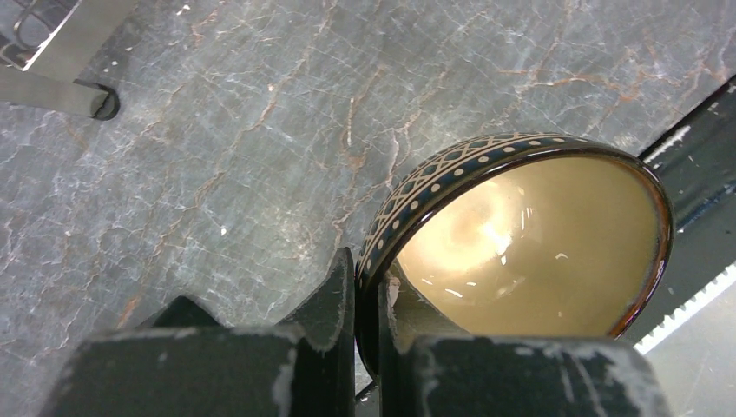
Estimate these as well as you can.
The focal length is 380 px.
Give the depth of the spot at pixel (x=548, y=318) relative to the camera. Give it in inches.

Depth: 6.4 inches.

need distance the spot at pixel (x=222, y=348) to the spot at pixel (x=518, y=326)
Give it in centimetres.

They're about 15.9 centimetres apart.

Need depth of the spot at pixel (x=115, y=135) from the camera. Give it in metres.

Looks like 0.254 metres.

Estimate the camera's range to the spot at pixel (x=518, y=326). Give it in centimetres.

16.7 centimetres from the camera.

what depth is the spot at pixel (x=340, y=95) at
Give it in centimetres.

The depth is 26.1 centimetres.

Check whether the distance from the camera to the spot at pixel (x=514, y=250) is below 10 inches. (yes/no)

yes

